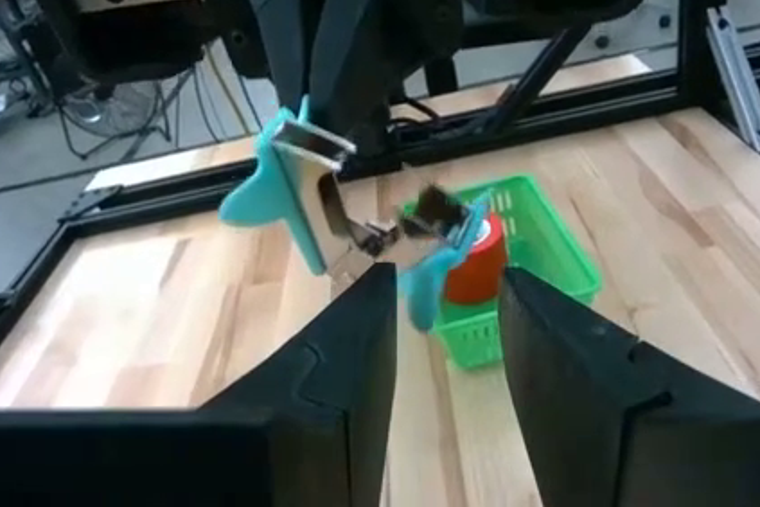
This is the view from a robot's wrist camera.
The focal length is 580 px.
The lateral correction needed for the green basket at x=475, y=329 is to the right.
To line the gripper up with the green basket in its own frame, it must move 16.9 cm down.
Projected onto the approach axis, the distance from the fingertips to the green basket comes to 24.2 cm.
